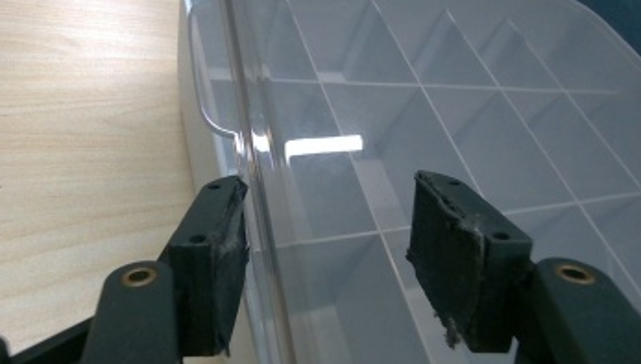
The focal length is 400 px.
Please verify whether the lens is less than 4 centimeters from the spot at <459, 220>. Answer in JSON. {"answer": false}
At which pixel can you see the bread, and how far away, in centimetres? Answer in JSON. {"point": null, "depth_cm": null}
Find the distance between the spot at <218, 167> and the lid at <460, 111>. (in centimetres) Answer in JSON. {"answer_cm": 15.4}
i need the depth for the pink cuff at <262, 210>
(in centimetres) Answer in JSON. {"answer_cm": null}
